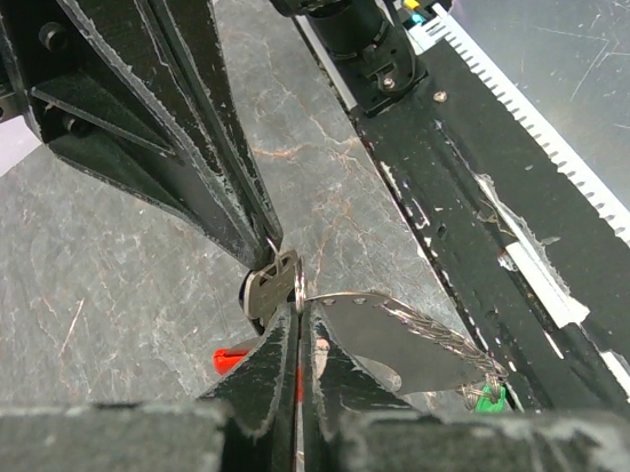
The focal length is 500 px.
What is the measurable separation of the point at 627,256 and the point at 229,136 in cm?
29.9

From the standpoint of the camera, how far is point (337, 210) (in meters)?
0.45

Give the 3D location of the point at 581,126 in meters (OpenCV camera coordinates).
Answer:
(0.201, -0.082, 0.376)

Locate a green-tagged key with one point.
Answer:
(491,398)

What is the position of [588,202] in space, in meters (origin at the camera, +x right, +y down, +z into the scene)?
(0.192, -0.023, 0.348)

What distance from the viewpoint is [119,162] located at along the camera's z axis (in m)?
0.15

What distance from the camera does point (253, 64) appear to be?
1.985ft

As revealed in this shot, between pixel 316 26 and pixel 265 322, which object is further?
pixel 316 26

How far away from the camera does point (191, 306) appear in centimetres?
48.6

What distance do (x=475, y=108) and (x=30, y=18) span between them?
36.9cm

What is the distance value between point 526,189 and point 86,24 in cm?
33.8

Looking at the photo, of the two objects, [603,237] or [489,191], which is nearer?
[603,237]

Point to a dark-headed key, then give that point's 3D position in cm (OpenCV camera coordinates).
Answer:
(248,292), at (-2.0, 1.7, 14.6)

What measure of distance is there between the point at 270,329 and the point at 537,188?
31.2cm

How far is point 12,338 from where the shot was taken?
60.8cm

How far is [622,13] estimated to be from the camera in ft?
1.31

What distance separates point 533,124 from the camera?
395 mm

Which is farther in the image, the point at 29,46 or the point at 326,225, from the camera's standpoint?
the point at 326,225

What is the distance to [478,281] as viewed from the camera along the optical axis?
36.4 centimetres
